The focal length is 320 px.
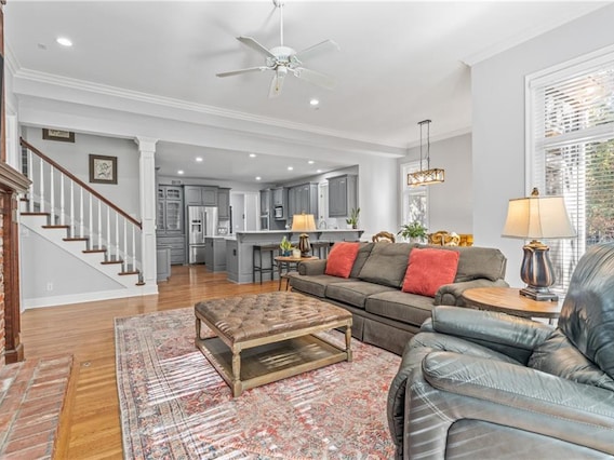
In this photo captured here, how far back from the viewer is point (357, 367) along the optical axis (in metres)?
2.42

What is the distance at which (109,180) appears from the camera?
526 cm

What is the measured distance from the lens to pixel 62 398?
178cm

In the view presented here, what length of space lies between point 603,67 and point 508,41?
3.00 ft

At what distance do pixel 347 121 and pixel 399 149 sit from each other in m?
2.26

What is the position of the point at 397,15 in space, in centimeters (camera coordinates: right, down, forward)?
(82, -197, 294)

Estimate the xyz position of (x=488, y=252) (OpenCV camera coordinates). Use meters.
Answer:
(1.60, 0.20, 2.88)

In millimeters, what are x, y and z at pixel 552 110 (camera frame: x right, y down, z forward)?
(2410, -1174, 3221)

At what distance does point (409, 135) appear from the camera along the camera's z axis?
693cm

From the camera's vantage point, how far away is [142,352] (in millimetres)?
2665

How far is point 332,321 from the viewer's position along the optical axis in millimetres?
2365

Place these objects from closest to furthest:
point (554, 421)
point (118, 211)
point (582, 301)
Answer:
point (554, 421), point (582, 301), point (118, 211)

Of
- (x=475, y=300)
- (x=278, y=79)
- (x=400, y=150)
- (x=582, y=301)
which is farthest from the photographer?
(x=400, y=150)

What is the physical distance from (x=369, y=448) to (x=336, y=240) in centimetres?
601

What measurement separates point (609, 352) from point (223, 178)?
31.0 feet

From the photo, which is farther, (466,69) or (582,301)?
(466,69)

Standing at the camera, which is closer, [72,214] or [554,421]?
[554,421]

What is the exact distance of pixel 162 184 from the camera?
864cm

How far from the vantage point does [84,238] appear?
4619mm

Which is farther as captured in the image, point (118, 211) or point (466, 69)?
point (118, 211)

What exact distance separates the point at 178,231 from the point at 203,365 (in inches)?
275

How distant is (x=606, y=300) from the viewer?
1194 millimetres

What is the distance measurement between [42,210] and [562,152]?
6523 mm
